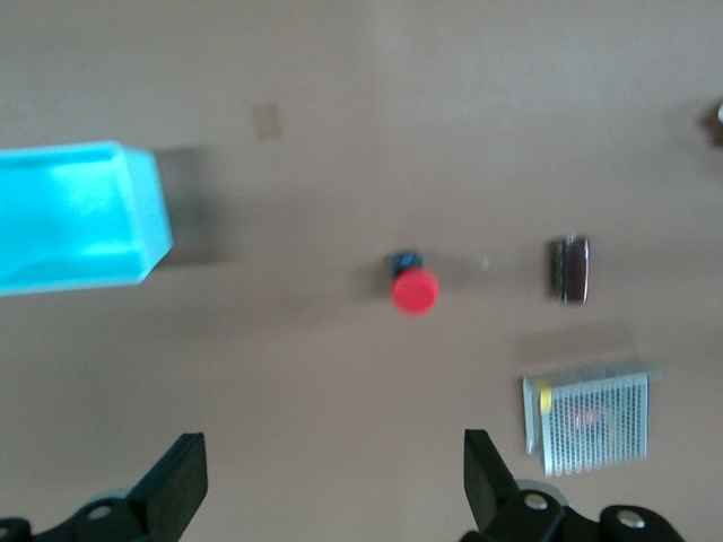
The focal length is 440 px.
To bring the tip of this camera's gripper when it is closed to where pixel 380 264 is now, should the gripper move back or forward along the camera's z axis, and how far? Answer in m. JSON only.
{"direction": "forward", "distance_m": 0.267}

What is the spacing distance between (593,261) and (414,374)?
0.21 metres

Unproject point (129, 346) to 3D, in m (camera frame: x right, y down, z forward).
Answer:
(-0.244, 0.073, 0.451)

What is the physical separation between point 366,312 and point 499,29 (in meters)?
0.28

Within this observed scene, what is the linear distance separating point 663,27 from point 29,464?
774 mm

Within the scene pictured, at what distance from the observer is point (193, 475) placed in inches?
5.50

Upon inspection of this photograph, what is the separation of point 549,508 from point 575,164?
1.239 ft

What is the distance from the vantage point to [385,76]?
15.02 inches

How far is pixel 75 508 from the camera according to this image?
1.669 feet

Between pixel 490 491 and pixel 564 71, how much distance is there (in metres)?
0.39

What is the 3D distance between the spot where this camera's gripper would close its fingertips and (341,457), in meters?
0.36

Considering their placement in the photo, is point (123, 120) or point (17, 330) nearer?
point (123, 120)

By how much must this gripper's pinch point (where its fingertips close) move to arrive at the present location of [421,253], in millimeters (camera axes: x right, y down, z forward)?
(66, -84, 265)

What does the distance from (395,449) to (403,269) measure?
0.761 feet

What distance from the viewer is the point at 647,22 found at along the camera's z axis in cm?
37.3

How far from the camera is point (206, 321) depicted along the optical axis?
0.45 meters

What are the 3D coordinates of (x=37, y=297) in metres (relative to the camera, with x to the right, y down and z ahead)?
(-0.327, 0.022, 0.433)

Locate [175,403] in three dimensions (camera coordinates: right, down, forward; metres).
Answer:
(-0.205, 0.138, 0.471)

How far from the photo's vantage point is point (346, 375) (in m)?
0.47

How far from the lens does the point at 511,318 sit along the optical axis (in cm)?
45.1

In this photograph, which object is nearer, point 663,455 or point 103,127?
point 103,127

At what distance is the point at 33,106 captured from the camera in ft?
1.25

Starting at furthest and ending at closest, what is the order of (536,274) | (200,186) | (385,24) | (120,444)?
1. (120,444)
2. (536,274)
3. (200,186)
4. (385,24)

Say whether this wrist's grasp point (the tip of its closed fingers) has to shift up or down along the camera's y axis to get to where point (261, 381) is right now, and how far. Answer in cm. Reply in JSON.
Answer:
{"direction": "down", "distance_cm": 5.0}

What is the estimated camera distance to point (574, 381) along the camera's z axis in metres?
0.45

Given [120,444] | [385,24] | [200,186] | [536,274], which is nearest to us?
[385,24]

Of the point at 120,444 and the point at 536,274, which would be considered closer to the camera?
the point at 536,274
